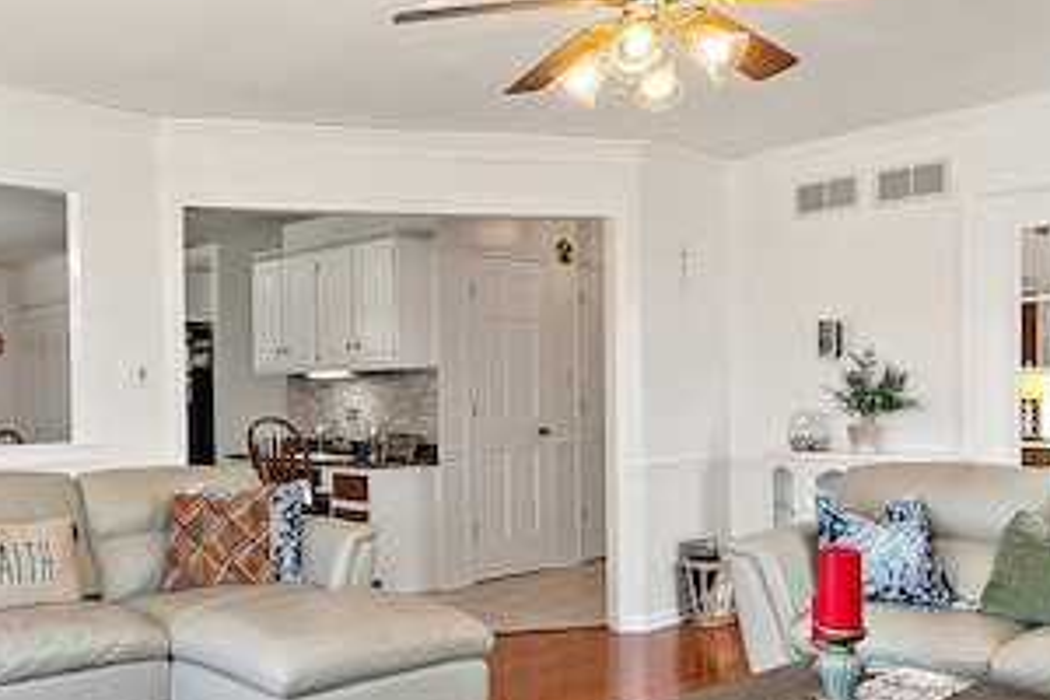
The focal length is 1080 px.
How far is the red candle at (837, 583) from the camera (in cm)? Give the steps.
Edges: (838, 544), (838, 634)
Physical size ≈ 17.5 cm
Apparent size = 634 − 544 = 90 px
Depth = focal length × physical size ÷ apparent size = 1080 × 17.5 ÷ 90 = 210.0 cm
